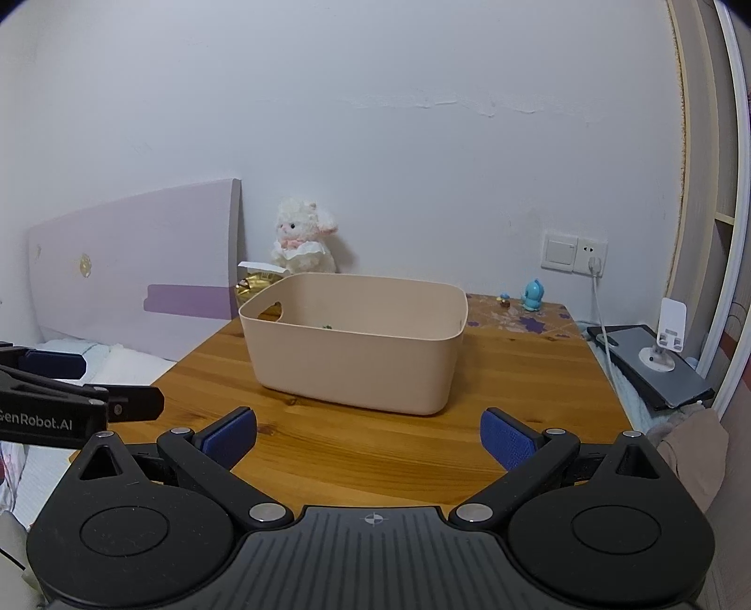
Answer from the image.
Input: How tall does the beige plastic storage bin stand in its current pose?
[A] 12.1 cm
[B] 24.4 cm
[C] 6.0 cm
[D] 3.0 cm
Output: A
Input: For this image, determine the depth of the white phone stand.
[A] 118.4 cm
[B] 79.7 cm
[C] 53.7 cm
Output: C
